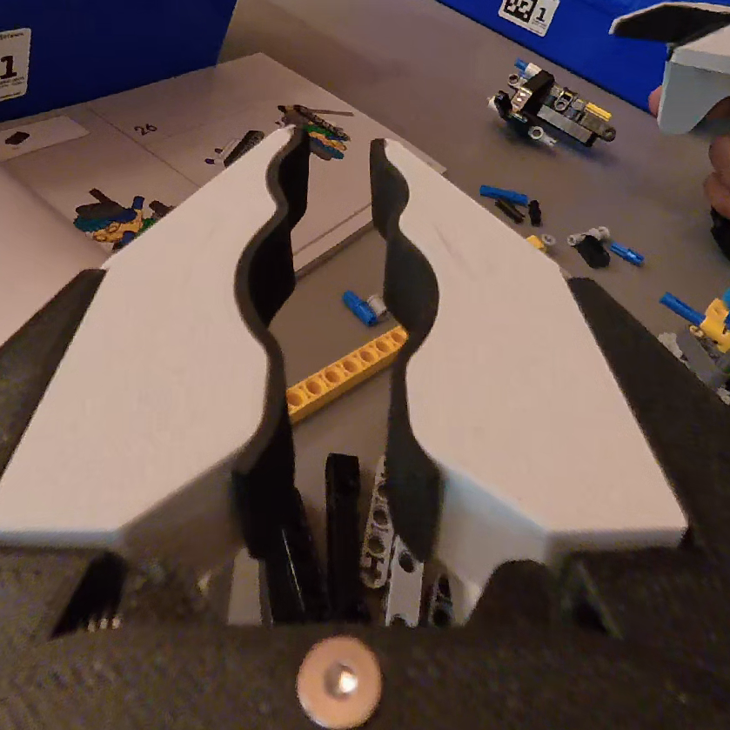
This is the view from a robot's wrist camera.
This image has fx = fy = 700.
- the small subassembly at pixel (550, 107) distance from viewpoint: 15.5 in.
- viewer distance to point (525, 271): 3.8 in.
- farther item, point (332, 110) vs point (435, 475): Point (332, 110).
